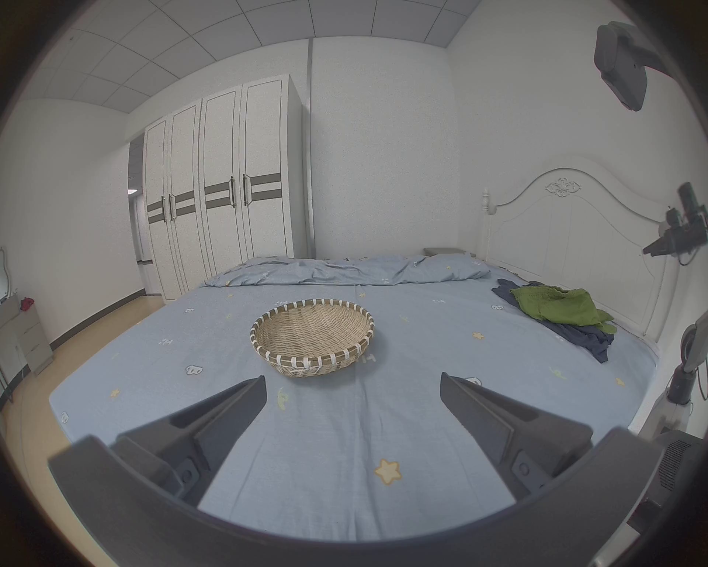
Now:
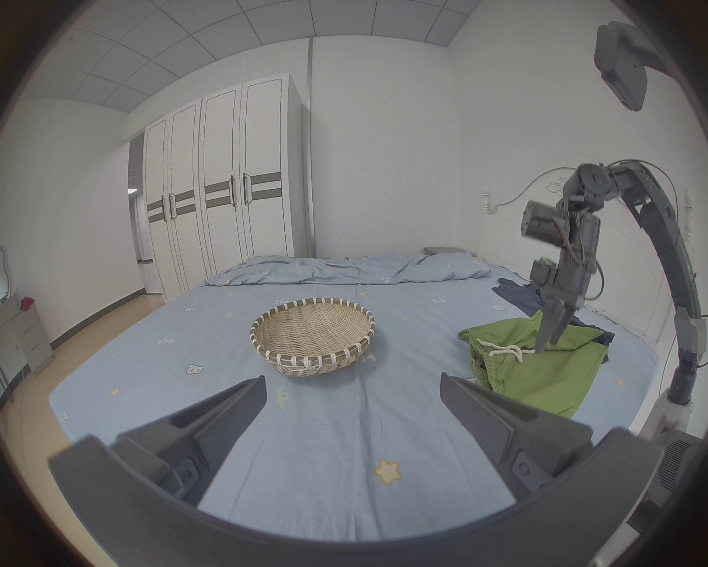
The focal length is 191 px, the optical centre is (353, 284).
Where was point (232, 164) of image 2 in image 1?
[232, 165]
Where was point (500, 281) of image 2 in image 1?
[499, 282]
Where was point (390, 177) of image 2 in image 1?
[390, 178]
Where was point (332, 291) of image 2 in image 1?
[332, 292]
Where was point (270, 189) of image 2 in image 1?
[270, 190]
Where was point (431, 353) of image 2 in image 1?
[431, 354]
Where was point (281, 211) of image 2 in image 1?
[281, 212]
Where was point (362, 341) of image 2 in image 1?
[361, 342]
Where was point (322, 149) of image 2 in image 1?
[322, 150]
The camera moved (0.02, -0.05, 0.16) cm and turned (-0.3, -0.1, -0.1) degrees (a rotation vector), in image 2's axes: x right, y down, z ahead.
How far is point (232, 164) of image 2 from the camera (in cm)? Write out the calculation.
Same point in image 1: (232, 165)
Lens distortion: too large to triangulate
Estimated depth ~ 114.6 cm
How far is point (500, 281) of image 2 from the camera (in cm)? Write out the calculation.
Same point in image 1: (499, 282)
Lens distortion: too large to triangulate
Estimated depth ~ 86.1 cm
